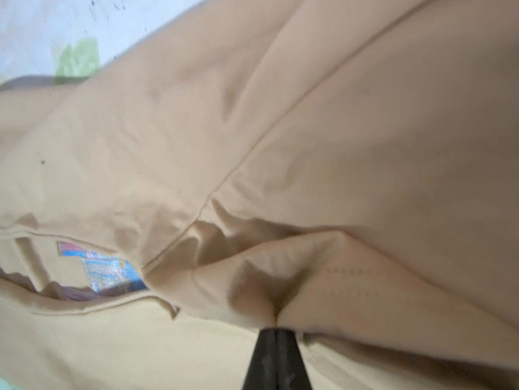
Operator: How far ahead, along the approach direction, is the neck label at 109,274 from the gripper fingers?
A) 18 mm
B) 10 mm
C) 31 mm
D) 55 mm
Robot: D
Operator: Operator question: is the neck label at 109,274 on the right of the gripper?
A) No
B) Yes
Robot: A
